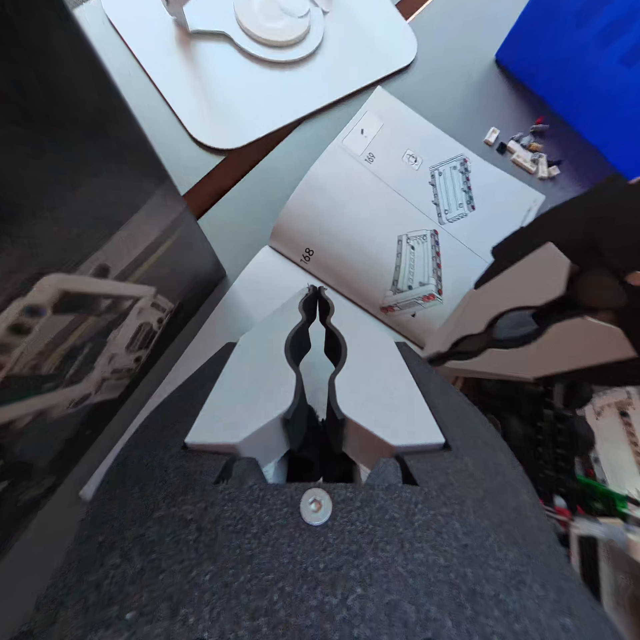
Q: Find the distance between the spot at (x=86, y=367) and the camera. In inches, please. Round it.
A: 4 inches.
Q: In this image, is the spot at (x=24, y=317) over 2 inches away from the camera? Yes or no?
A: Yes.
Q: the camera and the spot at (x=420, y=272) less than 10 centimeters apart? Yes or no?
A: No.
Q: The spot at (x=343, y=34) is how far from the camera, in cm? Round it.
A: 23 centimeters.
